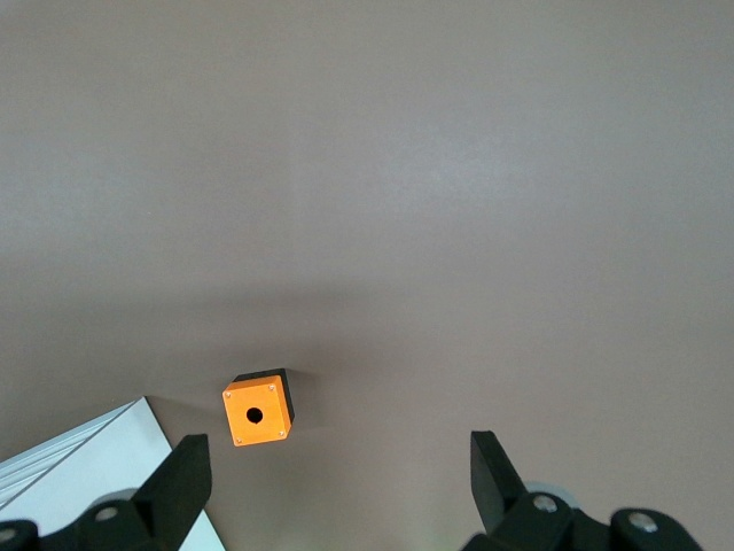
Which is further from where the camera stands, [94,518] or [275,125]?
[275,125]

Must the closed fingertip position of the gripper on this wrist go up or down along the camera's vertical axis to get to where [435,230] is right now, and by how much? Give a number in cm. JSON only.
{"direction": "up", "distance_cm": 12.4}

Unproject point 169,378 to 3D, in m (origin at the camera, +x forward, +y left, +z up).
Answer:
(0.641, 0.291, -0.147)

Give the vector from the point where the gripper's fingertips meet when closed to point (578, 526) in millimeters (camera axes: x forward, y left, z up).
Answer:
(-63, -59, 3)

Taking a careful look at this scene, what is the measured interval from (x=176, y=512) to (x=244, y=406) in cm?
48.0

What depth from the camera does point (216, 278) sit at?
0.622 m

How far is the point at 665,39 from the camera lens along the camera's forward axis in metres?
0.570

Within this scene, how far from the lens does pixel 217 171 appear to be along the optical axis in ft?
1.977

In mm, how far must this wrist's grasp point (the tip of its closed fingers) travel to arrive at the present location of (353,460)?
535

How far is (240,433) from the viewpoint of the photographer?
0.586 m

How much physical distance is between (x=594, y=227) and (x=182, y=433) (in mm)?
657

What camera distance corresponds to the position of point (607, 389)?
0.634 metres

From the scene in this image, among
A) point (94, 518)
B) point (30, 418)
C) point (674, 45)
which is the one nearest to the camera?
point (94, 518)

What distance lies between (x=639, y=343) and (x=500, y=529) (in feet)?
2.088

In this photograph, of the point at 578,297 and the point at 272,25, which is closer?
the point at 272,25

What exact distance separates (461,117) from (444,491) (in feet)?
1.763

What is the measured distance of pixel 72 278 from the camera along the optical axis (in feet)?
2.047

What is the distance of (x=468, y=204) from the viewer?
603 millimetres

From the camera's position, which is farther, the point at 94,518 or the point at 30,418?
the point at 30,418

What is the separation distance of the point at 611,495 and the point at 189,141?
2.601 ft

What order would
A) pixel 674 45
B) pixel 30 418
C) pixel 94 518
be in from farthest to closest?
pixel 30 418
pixel 674 45
pixel 94 518

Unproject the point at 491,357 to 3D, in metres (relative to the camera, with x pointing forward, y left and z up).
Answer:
(0.631, -0.173, -0.114)

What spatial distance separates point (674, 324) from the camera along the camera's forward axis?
62.0 centimetres

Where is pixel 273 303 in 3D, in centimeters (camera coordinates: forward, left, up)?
(62.5, 13.5, -3.7)

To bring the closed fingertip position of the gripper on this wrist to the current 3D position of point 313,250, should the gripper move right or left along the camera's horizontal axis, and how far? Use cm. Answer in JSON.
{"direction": "left", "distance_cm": 6.7}

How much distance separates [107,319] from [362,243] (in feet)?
1.255

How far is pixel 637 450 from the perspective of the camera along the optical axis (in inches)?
25.43
